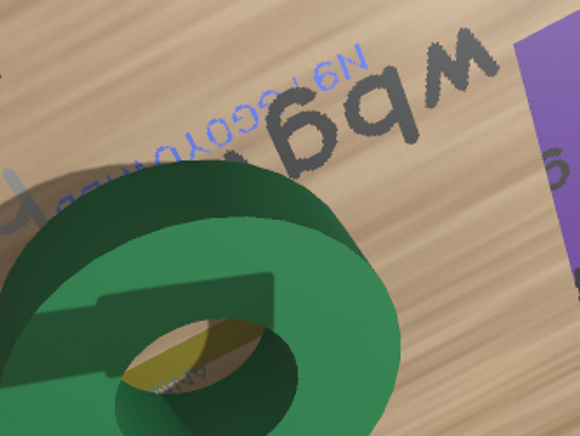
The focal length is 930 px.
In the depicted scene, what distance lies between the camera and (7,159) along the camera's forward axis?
14.4 centimetres

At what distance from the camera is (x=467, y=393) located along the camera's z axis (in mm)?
206

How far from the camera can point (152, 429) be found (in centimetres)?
16.8

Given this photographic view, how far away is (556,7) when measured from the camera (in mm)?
162

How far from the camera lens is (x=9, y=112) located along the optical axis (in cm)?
14.1

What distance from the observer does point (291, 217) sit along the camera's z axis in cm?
14.6

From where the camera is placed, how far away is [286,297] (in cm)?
15.1

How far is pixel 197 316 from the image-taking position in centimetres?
14.8
